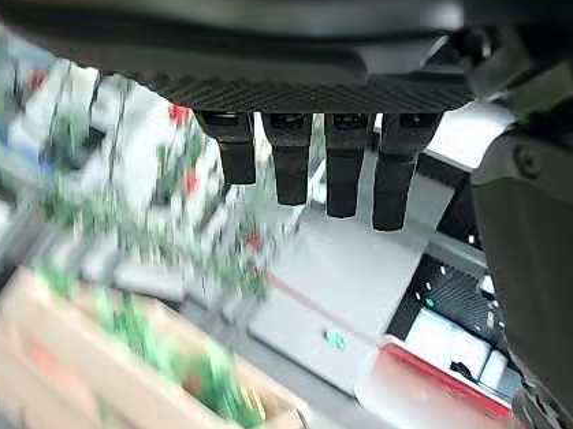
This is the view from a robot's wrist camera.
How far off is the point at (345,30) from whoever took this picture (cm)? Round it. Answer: About 6 cm.
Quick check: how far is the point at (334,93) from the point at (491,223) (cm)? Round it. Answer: About 4 cm.
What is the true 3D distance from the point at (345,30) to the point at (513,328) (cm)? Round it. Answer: About 6 cm.
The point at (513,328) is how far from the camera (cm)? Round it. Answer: About 7 cm.
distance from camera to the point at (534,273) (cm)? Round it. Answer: About 6 cm.
